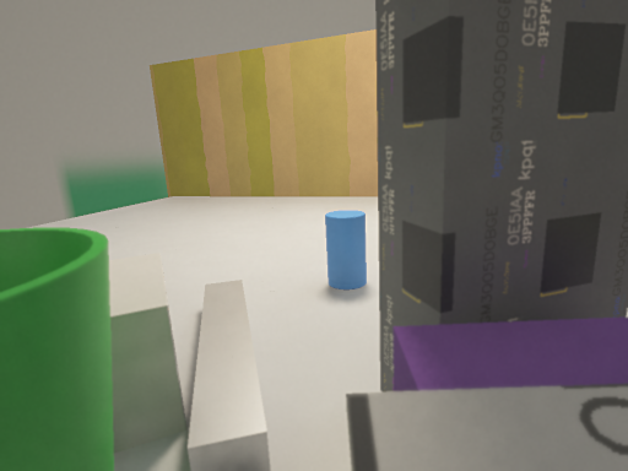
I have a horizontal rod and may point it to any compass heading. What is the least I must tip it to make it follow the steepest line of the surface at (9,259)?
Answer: 82°
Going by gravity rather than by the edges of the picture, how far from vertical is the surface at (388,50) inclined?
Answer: 0°
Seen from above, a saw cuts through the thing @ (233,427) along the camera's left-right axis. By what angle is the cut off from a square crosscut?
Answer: 13°
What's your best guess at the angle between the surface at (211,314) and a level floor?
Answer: 0°
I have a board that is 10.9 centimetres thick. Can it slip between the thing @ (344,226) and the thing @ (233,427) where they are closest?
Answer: nope
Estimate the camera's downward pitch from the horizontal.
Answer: 14°
